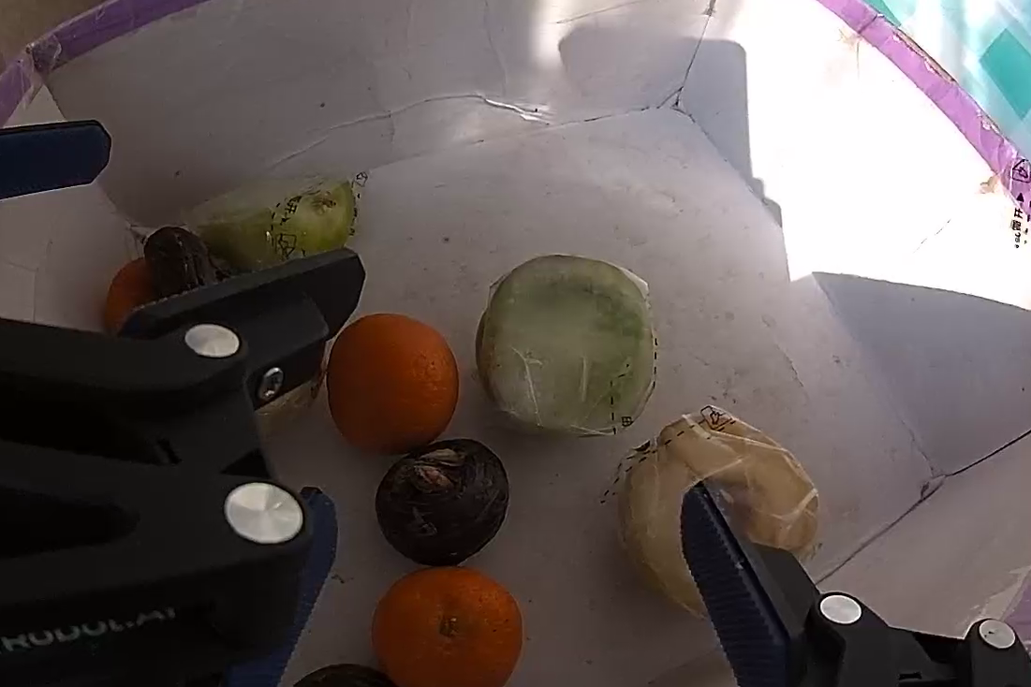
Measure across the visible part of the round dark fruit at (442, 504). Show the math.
Actual size ~ 4.1 cm
Opposite edges: (379, 527), (509, 482)
Size in the image = sqrt((509 - 379)**2 + (527 - 482)**2) = 138 px
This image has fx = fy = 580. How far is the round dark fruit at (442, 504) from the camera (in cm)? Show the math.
Distance from the camera = focal length * actual size / size in the image = 580 * 4.1 / 138 = 17.2 cm
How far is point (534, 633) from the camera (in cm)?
16.4
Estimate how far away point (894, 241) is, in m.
0.199
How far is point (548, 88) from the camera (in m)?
0.253
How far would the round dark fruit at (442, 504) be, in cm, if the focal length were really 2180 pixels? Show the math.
Distance from the camera = focal length * actual size / size in the image = 2180 * 4.1 / 138 = 64.8 cm
